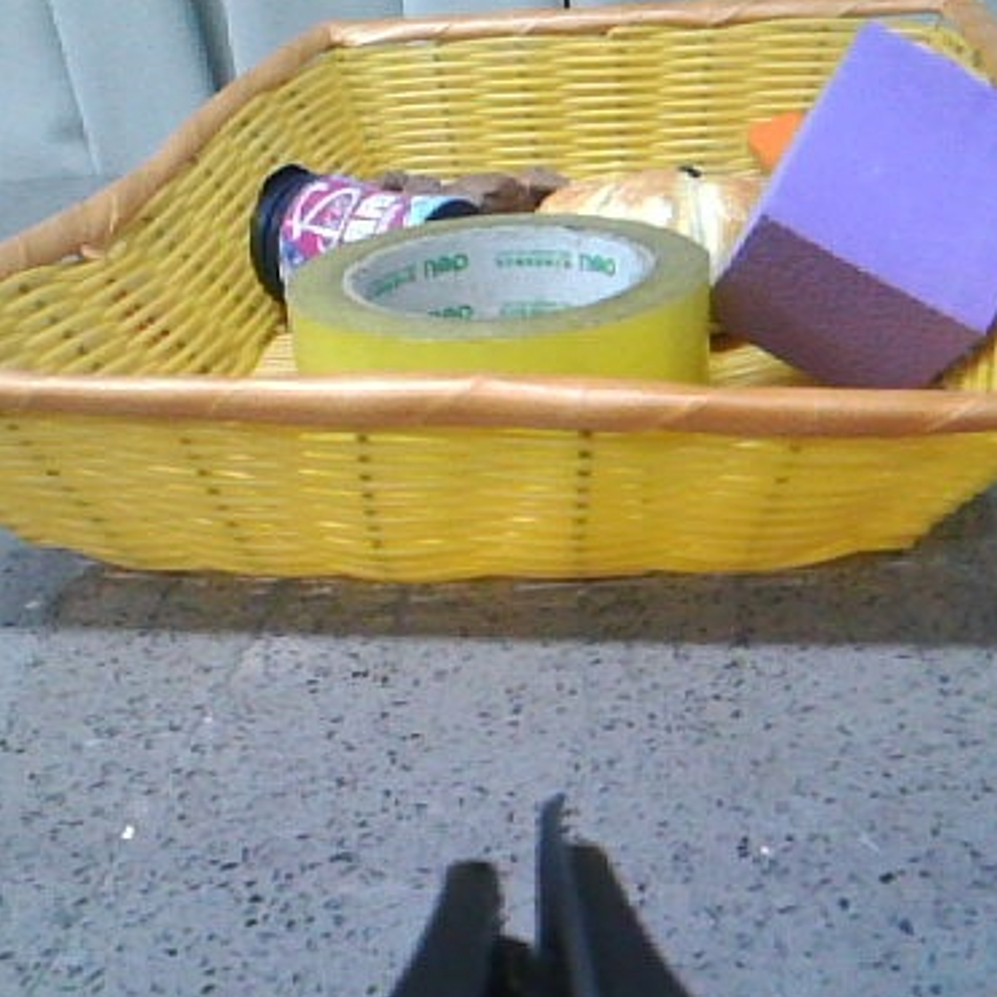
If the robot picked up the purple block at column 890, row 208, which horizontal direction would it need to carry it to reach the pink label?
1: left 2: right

1

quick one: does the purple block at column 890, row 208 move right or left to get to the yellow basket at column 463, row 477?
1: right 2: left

2

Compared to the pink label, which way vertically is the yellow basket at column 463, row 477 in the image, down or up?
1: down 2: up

1

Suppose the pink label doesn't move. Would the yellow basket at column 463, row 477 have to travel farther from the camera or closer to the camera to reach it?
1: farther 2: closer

1

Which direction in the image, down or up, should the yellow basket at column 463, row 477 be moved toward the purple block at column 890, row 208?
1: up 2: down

1

